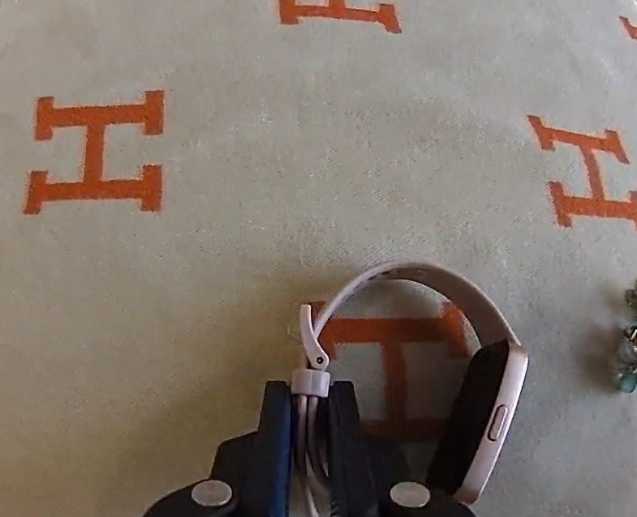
The camera's distance to pixel 492,176 comes out to 0.157 meters.
The camera's distance to pixel 319,472 comes out to 0.115 meters.
The camera's distance to pixel 529,294 comes out to 0.146 meters.
